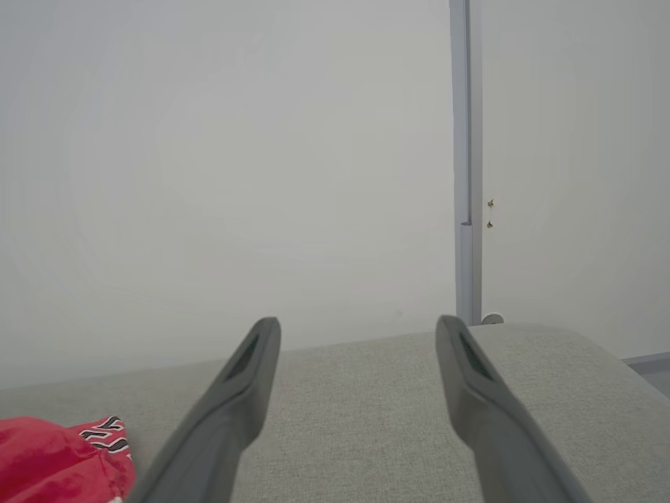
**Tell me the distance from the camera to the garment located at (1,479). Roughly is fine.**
25 centimeters

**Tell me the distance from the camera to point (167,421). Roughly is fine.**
40 centimeters

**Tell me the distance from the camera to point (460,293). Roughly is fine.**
69 centimeters

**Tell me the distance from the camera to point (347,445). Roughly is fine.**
33 centimeters

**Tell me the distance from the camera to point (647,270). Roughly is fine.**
76 centimeters

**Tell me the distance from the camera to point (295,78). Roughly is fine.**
57 centimeters

